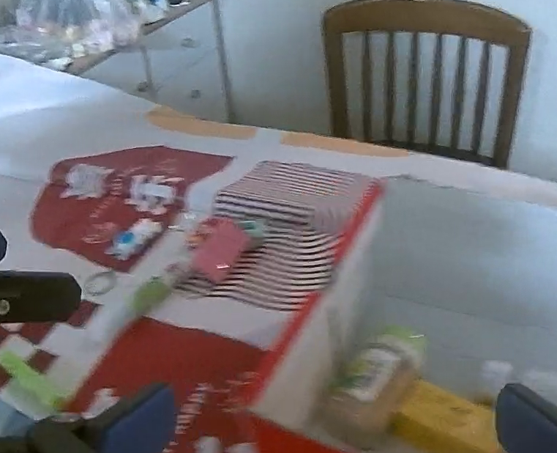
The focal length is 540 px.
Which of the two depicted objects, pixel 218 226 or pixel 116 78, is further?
pixel 116 78

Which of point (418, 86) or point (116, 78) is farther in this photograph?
point (418, 86)

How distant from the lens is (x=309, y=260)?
0.483 meters

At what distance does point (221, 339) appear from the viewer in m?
0.422

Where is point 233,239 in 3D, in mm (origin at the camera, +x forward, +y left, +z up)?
(473, 39, -11)

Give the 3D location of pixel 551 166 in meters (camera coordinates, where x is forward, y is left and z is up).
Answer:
(1.187, -0.649, 0.152)

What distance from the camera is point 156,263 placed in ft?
1.674

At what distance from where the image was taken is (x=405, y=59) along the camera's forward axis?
118.3cm

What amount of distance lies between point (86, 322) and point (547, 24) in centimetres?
105.2

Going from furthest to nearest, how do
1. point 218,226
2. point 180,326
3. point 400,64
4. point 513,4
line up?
point 400,64 → point 513,4 → point 218,226 → point 180,326

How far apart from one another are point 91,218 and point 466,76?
912mm

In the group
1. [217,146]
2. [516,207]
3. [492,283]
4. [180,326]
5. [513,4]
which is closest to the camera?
[516,207]

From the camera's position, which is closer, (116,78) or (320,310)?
(320,310)

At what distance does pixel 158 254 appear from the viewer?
52.0 centimetres

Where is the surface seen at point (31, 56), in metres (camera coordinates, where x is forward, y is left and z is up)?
(0.902, 0.460, 0.316)

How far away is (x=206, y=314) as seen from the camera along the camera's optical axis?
0.445 m

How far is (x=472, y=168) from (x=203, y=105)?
0.914 m

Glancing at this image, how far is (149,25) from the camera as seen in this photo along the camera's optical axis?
3.625 feet

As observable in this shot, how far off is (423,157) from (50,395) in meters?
0.457

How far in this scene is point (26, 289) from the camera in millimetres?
177

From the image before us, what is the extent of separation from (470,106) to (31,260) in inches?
39.58

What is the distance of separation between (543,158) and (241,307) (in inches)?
39.95

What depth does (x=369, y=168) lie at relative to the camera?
23.50 inches
